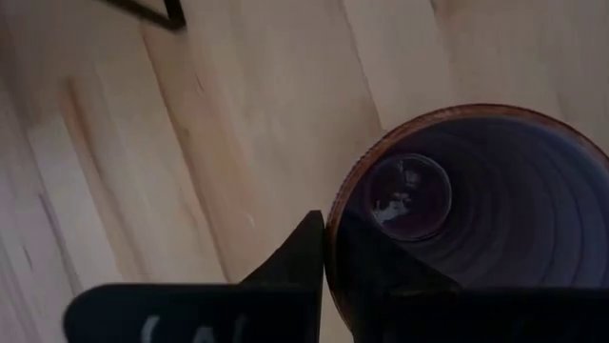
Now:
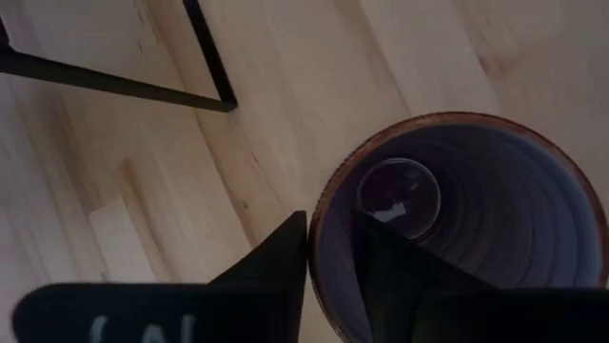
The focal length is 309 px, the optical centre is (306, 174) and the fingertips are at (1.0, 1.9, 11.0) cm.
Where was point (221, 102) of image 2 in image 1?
[166, 18]
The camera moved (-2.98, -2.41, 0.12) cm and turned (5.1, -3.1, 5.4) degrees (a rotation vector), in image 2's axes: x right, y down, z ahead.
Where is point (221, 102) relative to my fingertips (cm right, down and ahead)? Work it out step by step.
In image 1: (166, 18)
Lens distortion: small
With the camera's turn undone = (166, 18) rotated by (-5.1, 3.1, -5.4) degrees = (179, 66)
Shift in x = 179 − 221 = -42 px
Pixels from centre = 179 − 306 = -127 px
Depth = (focal length × move right − pixels from centre × move ahead) / shift = (309 × (-2.98) − (-127) × 0.12) / (-42) = (-920.82 − (-15.24)) / (-42) = -905.58 / (-42) = 21.6 cm
Right of the camera = (x − centre x) × depth / focal length = (221 − 306) × 21.6 / 309 = -5.9 cm
Down from the camera = (y − centre y) × depth / focal length = (102 − 174) × 21.6 / 309 = -5.0 cm
Offset = (right, down, depth) − fingertips = (-5.9, -5.0, 21.6) − (1.0, 1.9, 11.0) = (-6.9, -6.9, 10.6) cm
Would the fingertips close on that exact spot? no
